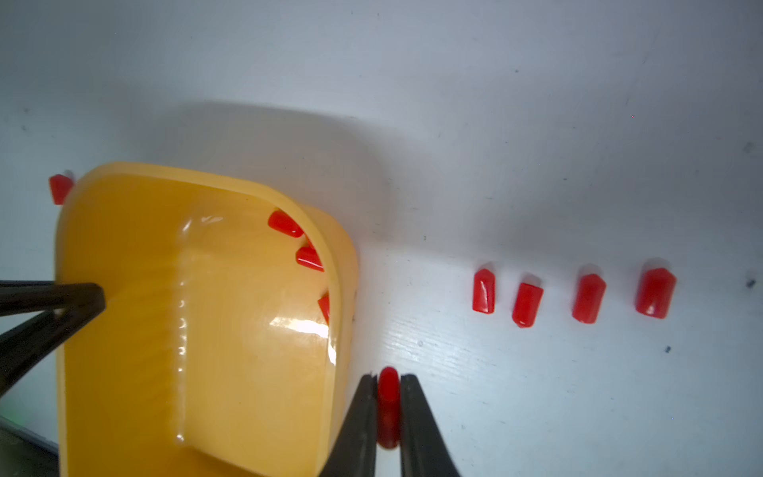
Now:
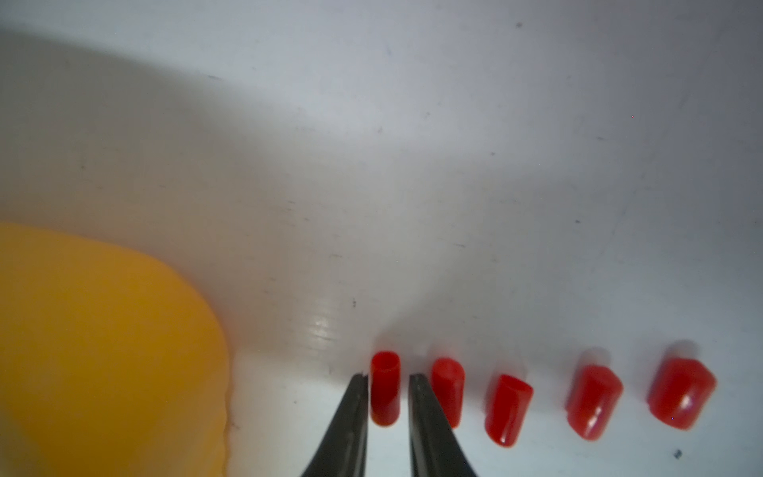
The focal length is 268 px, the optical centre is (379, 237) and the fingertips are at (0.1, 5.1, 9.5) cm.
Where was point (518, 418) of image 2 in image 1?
[533, 308]
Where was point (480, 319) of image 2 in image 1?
[506, 244]
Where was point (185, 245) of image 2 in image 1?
[332, 203]
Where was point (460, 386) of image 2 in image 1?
[493, 287]
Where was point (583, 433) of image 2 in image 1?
[580, 318]
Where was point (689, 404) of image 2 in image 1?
[660, 299]
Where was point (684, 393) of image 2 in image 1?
[656, 291]
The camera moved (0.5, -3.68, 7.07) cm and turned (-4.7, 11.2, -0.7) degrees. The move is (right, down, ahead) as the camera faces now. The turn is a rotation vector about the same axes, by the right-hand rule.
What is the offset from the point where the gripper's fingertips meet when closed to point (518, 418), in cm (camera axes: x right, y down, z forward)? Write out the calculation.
Match in image 1: (533, 308)
Lens distortion: small
Corrected for the turn = (533, 308) rotated by (4.7, -11.2, 0.7) degrees = (467, 281)
Disparity in y = 281 - 418 = -137 px
Pixels from centre = 281 - 237 = 44 px
Depth = (focal length * move down - pixels from centre * move ahead) / disparity = (268 * (-3.68) - 44 * 7.07) / (-137) = (-986.24 - 311.08) / (-137) = -1297.32 / (-137) = 9.5 cm
Right of the camera ≈ 4.9 cm
Down from the camera ≈ 6.0 cm
Offset = (right, down, depth) - fingertips = (4.9, 6.0, 9.5) - (0.1, 5.1, 9.5) = (4.8, 0.9, 0.0) cm
Between the fingers? maybe
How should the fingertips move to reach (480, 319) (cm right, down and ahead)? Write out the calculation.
Match in image 1: (506, 244)
Lens distortion: small
Corrected for the turn = (506, 244) rotated by (4.7, -11.2, 0.7) degrees = (447, 223)
Disparity in y = 223 - 319 = -96 px
Pixels from centre = 223 - 237 = -14 px
Depth = (focal length * move down - pixels from centre * move ahead) / disparity = (268 * (-3.68) - (-14) * 7.07) / (-96) = (-986.24 - (-98.98)) / (-96) = -887.26 / (-96) = 9.2 cm
Right of the camera ≈ 3.5 cm
Down from the camera ≈ 2.6 cm
Offset = (right, down, depth) - fingertips = (3.5, 2.6, 9.2) - (0.1, 5.1, 9.5) = (3.4, -2.5, -0.3) cm
Between the fingers? no
